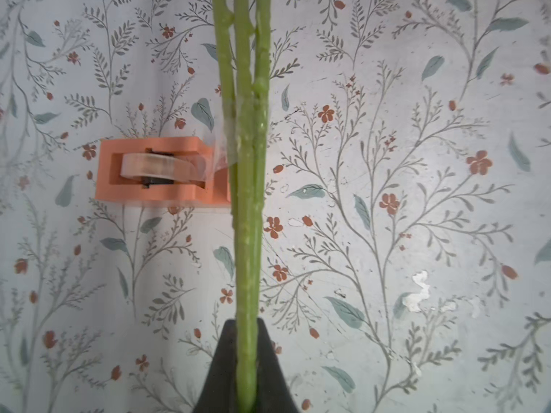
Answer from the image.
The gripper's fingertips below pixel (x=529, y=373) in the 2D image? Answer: no
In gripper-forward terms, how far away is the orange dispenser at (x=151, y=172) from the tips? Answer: 8.4 cm
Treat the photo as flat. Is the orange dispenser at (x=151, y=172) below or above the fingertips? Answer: above
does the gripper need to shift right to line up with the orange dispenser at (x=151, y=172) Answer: no
